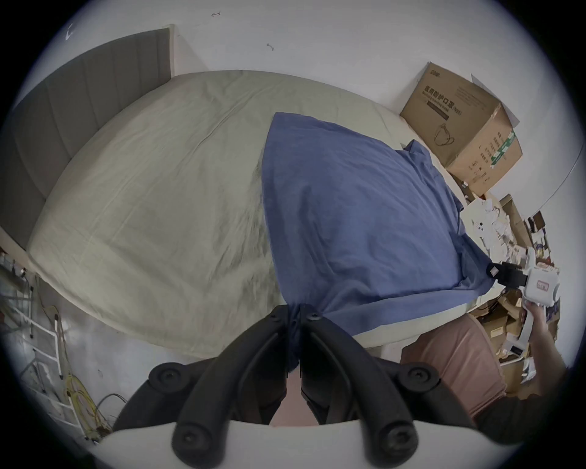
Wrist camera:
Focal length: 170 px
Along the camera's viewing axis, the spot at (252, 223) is 22 cm out.
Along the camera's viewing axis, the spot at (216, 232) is 20 cm out.
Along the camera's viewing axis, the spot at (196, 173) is 24 cm out.
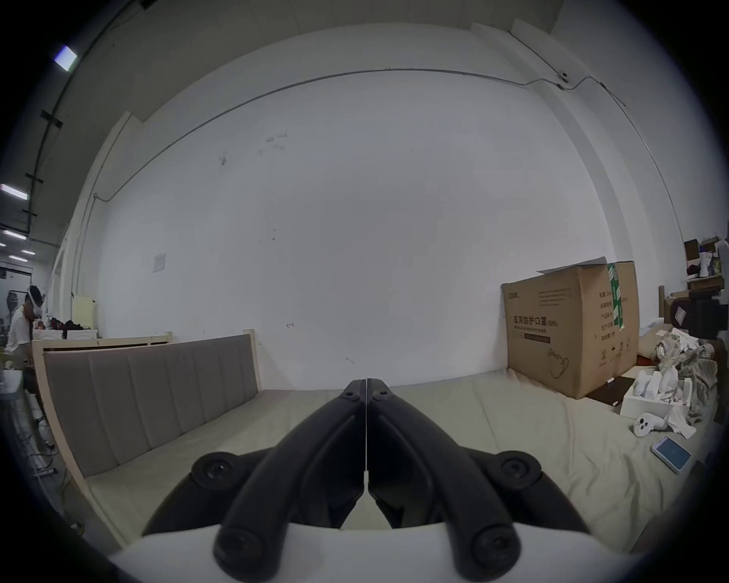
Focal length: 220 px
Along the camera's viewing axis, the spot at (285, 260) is 125 cm out.
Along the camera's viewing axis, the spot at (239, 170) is 137 cm out.
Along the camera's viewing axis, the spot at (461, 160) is 120 cm out.
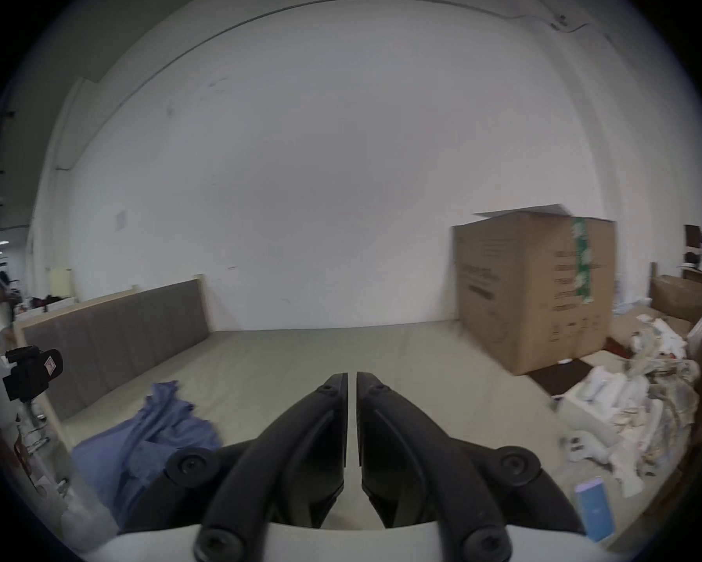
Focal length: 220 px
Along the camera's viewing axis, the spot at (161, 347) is 82 cm out.
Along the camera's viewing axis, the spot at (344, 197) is 111 cm out.
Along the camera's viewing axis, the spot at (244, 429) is 44 cm out.
